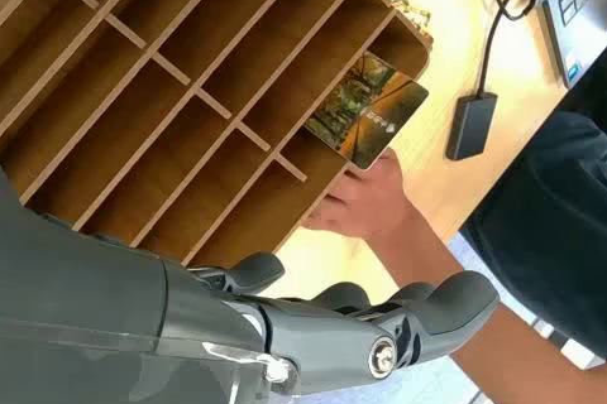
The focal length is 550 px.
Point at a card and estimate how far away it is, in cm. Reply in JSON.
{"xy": [364, 111], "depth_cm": 29.6}
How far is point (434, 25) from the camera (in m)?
0.494
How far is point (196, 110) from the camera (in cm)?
29.0
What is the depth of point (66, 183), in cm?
27.9
